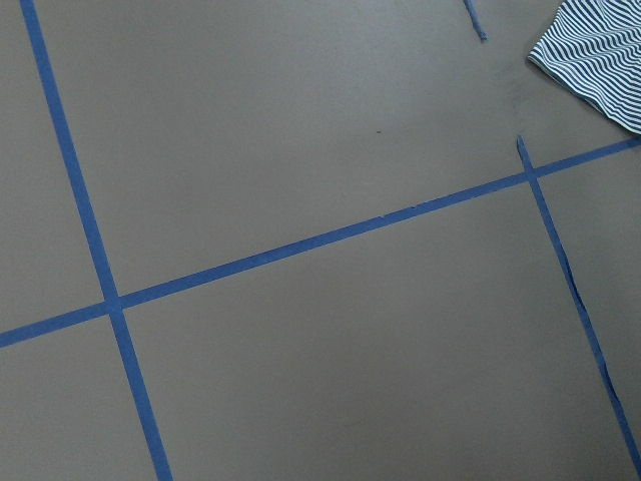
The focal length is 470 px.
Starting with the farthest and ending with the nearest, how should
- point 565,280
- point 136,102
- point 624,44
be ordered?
point 624,44
point 565,280
point 136,102

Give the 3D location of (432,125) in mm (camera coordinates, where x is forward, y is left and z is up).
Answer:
(446, -106, 112)

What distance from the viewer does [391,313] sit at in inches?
16.04

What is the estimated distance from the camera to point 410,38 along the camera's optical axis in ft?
1.493

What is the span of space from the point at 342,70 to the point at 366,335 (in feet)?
0.793

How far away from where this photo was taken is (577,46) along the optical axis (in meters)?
0.502

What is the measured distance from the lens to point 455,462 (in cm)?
40.1

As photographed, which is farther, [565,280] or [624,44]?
[624,44]

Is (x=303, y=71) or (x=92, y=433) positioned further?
(x=303, y=71)

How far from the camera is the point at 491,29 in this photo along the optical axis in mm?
481

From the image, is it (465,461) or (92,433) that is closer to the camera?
(92,433)

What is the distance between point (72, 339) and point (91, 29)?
250mm

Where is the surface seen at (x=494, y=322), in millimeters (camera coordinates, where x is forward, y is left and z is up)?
(430, -160, -73)

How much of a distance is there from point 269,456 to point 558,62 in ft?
1.571

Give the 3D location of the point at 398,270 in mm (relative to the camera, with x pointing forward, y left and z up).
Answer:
(415, -69, -24)

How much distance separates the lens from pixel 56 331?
343mm

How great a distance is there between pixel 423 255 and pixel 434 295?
37 mm

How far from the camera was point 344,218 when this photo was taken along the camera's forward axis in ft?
1.346

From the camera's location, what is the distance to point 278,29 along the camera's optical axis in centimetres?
42.3

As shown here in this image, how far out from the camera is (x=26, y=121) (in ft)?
1.180

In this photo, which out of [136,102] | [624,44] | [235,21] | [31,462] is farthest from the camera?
[624,44]

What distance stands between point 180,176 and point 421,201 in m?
0.214

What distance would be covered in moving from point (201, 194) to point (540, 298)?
32.7cm
